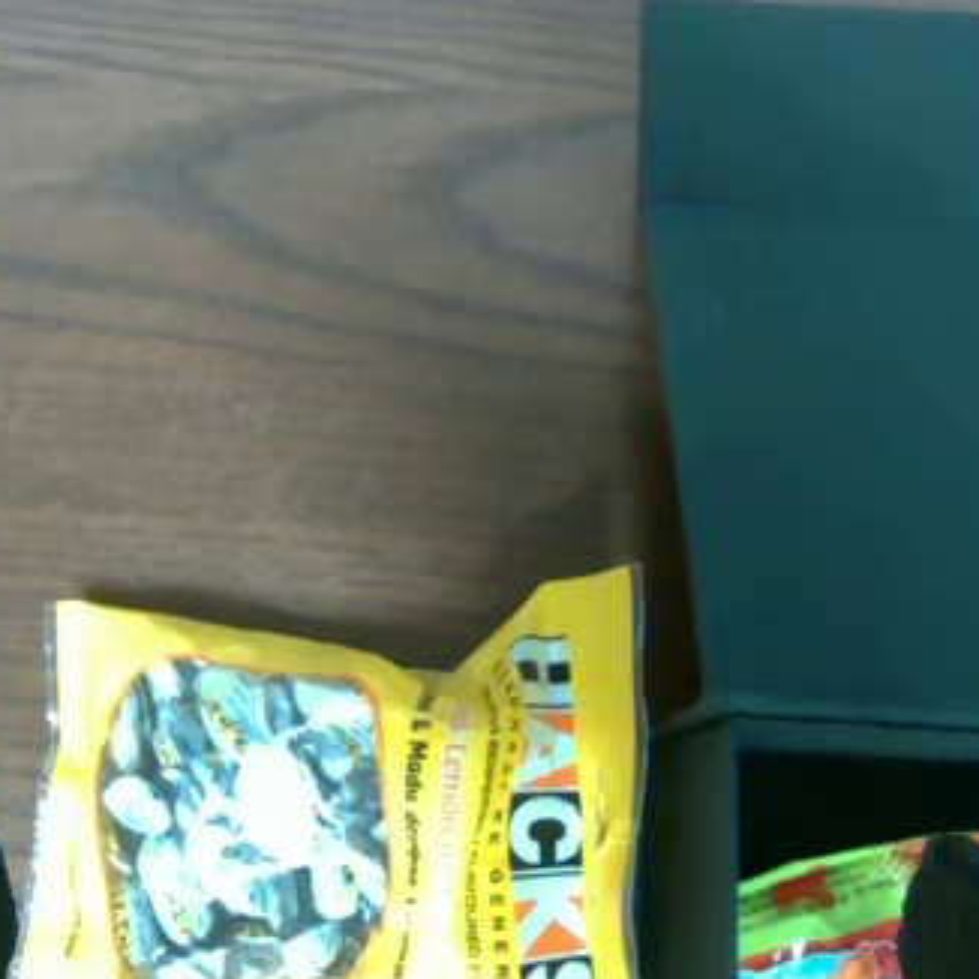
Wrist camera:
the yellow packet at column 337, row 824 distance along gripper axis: 0.104 metres
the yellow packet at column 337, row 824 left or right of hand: left
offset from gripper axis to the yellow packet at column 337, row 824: left 0.026 metres / down 0.087 metres
